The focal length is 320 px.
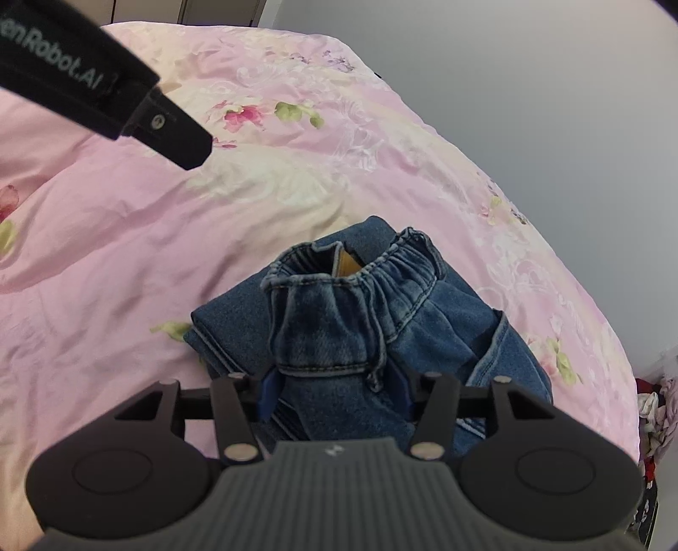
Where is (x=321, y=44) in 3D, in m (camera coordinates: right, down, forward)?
(-0.046, -0.725, 0.750)

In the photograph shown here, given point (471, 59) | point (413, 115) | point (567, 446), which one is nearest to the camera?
point (567, 446)

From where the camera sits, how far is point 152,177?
29.3 centimetres

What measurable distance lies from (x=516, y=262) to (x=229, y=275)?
0.443 meters

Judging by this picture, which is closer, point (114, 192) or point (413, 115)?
point (114, 192)

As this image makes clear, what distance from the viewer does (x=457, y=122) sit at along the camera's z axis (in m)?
1.604

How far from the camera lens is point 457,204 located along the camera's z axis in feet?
1.604

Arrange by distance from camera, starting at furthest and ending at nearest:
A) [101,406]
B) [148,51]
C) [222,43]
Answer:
[222,43] > [148,51] > [101,406]

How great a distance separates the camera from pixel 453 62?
1419 millimetres

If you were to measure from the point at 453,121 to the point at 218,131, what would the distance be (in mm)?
1677

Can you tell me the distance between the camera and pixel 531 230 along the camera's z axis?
57.8 centimetres

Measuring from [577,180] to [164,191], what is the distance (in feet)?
5.913

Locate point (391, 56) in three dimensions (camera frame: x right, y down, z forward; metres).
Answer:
(0.354, -1.499, 1.656)

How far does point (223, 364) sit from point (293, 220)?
0.184 meters

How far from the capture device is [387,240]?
0.312 m

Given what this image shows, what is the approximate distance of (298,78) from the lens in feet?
1.825

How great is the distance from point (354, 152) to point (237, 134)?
0.180 metres

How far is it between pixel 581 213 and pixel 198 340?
6.031ft

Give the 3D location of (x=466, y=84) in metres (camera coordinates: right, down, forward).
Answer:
(0.745, -1.163, 1.446)

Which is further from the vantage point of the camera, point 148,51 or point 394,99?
point 394,99

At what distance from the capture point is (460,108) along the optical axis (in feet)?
5.067

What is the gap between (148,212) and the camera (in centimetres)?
27.7

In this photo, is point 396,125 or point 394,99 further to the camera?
point 394,99
